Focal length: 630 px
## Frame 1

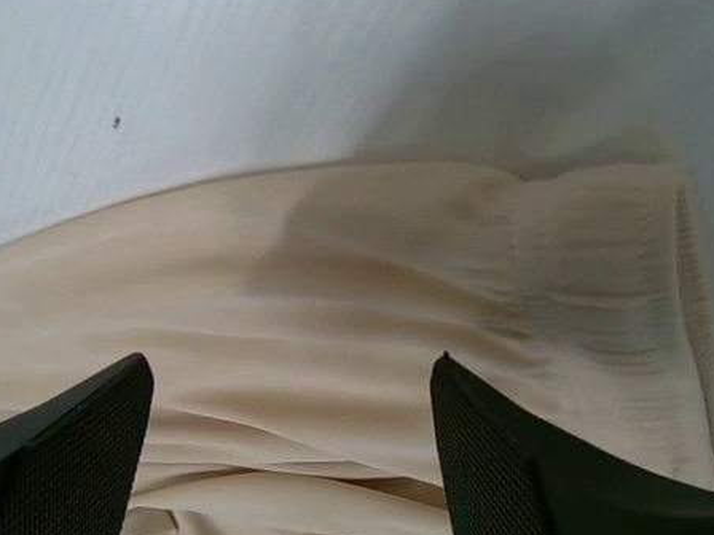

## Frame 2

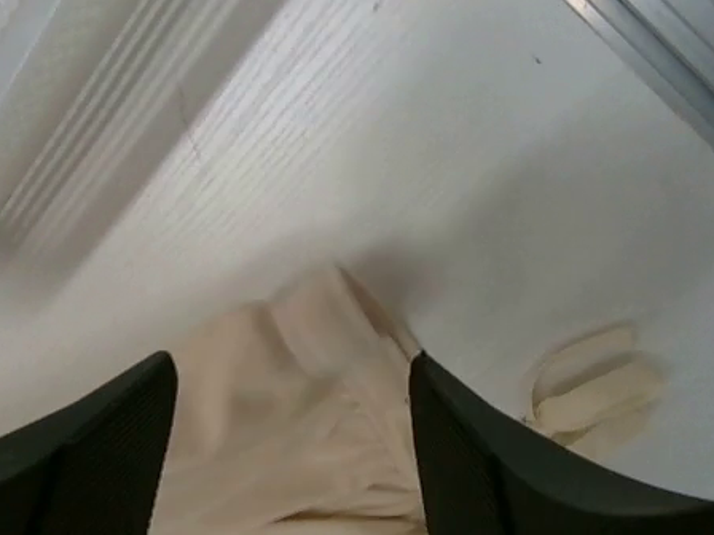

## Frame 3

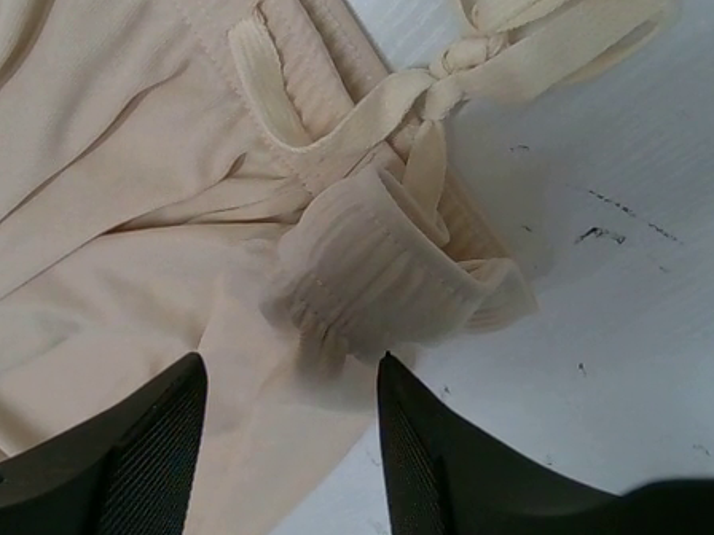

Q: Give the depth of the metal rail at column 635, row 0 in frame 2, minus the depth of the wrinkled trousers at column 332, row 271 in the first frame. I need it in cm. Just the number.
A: 6.1
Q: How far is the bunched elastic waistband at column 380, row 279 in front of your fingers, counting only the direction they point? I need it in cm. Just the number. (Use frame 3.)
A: 1.7
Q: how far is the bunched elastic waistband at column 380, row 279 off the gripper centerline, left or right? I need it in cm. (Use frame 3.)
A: right by 2.2
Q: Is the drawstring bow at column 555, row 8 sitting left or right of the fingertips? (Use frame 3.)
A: right
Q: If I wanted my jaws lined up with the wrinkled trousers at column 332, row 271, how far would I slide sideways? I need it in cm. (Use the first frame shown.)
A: right by 1.1
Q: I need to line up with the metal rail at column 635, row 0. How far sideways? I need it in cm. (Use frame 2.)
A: right by 13.1
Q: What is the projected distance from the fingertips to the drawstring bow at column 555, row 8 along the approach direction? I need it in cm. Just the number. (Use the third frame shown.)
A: 8.7
